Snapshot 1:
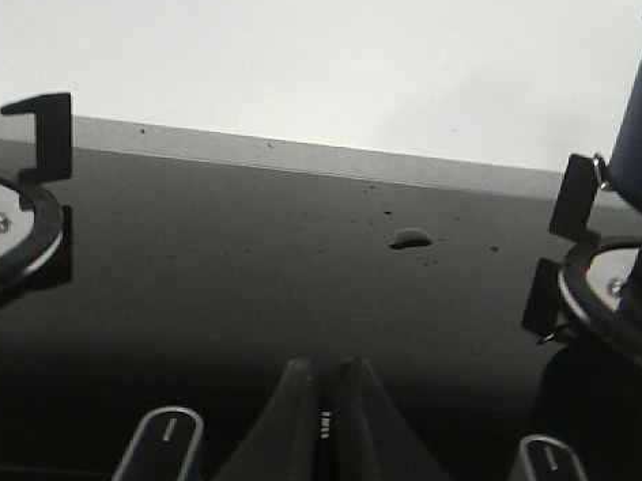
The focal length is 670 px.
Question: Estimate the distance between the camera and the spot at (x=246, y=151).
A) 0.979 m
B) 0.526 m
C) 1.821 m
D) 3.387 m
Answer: B)

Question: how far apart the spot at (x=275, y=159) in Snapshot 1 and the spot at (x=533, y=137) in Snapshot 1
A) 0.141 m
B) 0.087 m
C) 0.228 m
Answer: C)

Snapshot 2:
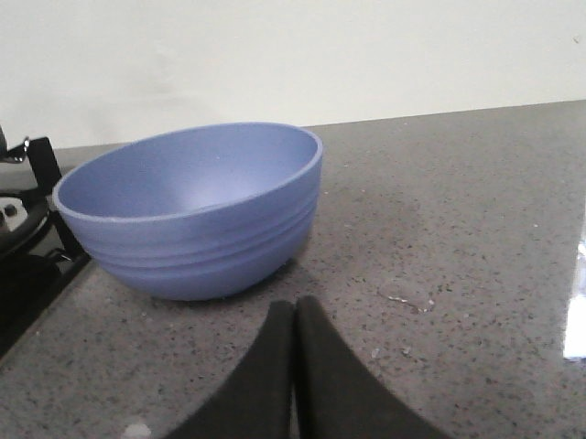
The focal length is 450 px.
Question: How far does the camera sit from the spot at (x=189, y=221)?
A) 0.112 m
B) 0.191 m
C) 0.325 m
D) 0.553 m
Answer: B)

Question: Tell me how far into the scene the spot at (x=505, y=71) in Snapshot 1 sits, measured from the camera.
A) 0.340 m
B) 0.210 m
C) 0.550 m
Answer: C)

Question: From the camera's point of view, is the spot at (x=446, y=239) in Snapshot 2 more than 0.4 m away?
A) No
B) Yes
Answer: A)

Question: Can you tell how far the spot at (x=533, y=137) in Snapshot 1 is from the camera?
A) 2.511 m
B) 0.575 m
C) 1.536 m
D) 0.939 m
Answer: B)

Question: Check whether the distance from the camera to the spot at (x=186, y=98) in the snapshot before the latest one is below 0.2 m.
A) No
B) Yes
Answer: A)

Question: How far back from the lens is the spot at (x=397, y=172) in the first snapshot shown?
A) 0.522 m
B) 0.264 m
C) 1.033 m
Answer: A)

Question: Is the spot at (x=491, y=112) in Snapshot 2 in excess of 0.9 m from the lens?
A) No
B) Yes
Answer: A)

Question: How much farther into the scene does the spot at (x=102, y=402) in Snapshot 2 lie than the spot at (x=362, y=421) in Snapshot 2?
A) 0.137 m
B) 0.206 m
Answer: A)

